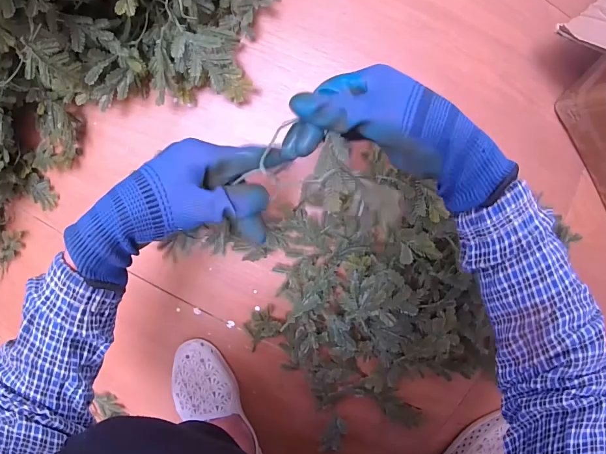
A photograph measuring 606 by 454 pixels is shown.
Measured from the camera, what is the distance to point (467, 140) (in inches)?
9.82

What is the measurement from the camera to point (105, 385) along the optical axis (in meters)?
0.55

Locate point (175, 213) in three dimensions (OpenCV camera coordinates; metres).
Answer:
(-0.087, -0.010, 0.266)

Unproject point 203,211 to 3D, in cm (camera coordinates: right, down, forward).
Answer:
(-7.1, -1.1, 28.3)

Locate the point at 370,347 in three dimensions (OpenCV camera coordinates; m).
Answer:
(0.085, 0.146, 0.471)

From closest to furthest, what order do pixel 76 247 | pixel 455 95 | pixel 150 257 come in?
pixel 76 247
pixel 455 95
pixel 150 257

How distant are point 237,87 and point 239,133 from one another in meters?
0.06

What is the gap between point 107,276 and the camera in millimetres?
265

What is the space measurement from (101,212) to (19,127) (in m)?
0.35

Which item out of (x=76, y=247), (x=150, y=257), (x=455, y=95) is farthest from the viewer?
(x=150, y=257)

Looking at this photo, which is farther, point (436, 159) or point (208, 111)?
point (208, 111)

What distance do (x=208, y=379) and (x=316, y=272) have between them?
0.669 ft

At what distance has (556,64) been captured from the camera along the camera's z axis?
1.413 ft

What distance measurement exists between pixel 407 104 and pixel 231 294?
13.57 inches

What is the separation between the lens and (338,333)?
1.522 feet

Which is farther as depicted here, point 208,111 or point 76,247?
point 208,111

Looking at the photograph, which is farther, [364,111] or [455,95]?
[455,95]

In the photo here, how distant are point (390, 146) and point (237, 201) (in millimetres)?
123

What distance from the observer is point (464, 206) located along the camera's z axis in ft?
0.88

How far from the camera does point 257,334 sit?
0.50 m

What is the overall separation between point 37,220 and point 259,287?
359 millimetres

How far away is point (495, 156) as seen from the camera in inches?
9.78

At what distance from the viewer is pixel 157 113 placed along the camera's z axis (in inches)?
18.76
